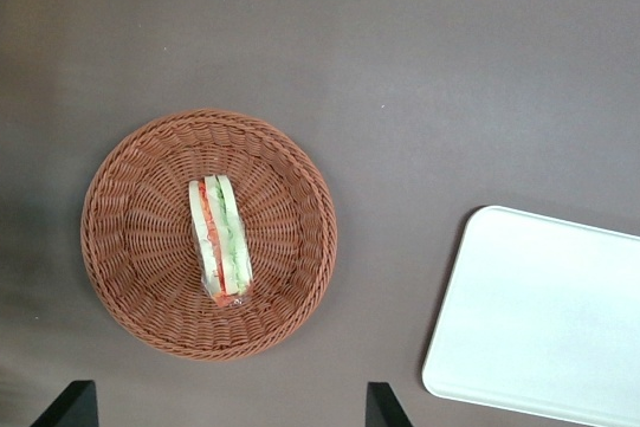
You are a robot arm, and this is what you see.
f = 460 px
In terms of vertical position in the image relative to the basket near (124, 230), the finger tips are further down.
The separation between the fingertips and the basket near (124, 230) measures 44.0 cm.
